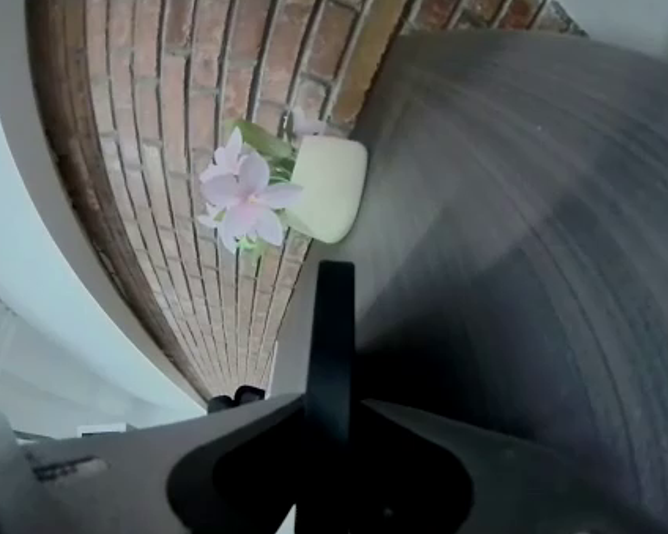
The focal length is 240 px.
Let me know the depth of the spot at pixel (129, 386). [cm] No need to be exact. 213 centimeters
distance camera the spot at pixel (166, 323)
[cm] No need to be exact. 99 centimeters
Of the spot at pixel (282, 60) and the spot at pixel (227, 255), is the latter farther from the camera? yes
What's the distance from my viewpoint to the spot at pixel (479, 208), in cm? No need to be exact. 9 centimeters
